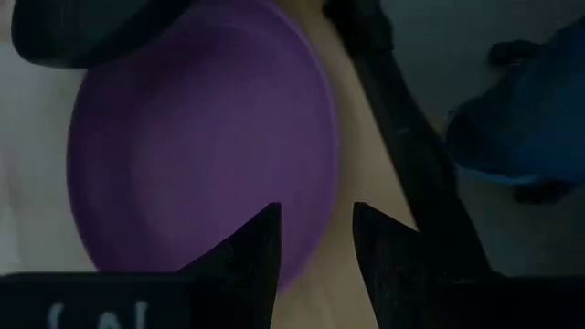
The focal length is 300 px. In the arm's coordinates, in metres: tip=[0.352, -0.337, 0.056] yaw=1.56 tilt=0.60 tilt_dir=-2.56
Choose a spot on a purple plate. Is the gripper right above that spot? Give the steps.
Purple plate: pixel (204, 142)
Spot straight below the gripper: (349, 216)
Gap right in the picture: about -0.095 m
Gap up in the picture: about 0.047 m
Picture right, in the arm's axes = (cos(yaw), sin(yaw)) = (cos(1.56), sin(1.56)) = (0.011, 1.000)
Picture up, in the arm's axes = (-sin(yaw), cos(yaw)) = (-1.000, 0.011)
Move = gap right * picture right + gap up * picture up = -0.095 * (0.011, 1.000) + 0.047 * (-1.000, 0.011) = (-0.048, -0.094) m
Target = tip + move = (0.352, -0.337) + (-0.048, -0.094) = (0.304, -0.431) m
Length of the move = sqrt((-0.048)^2 + (-0.094)^2) = 0.106 m
Lined up (within 0.02 m)? 0.106 >= 0.02, so no
